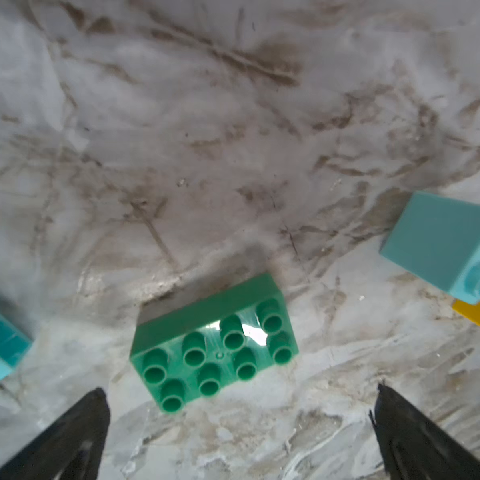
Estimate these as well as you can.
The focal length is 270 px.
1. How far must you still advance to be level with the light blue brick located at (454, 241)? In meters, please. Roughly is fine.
Roughly 0.03 m.
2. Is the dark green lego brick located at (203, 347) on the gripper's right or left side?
The dark green lego brick located at (203, 347)? left.
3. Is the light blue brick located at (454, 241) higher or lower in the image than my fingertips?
In the image, the light blue brick located at (454, 241) appears higher than the fingertips.
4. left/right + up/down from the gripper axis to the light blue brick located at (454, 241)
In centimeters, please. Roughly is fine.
Move 8 cm to the right and 4 cm up.
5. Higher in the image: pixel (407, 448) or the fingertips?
In the image, the fingertips appear higher than pixel (407, 448).
